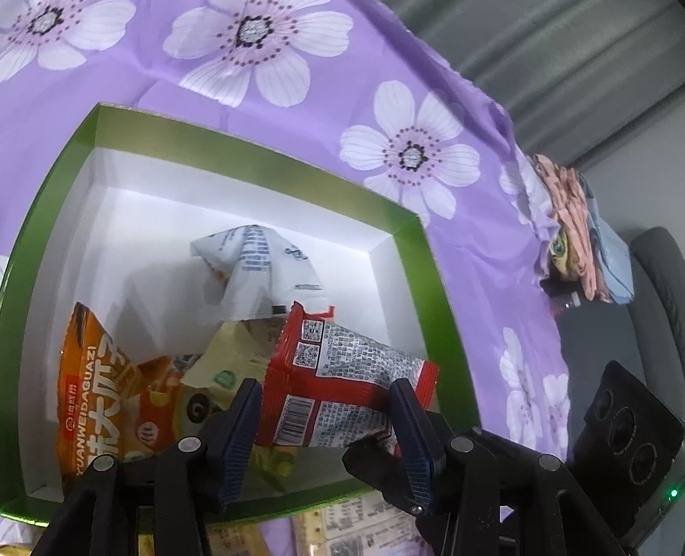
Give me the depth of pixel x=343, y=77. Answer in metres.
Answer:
around 0.340m
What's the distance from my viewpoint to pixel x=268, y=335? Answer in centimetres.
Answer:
around 16.0cm
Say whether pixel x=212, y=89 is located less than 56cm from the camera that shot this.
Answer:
yes
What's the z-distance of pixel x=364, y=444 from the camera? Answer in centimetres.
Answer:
around 11.0cm
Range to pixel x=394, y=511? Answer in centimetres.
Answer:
around 16.3cm
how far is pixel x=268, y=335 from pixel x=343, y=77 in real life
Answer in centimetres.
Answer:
around 34.7cm
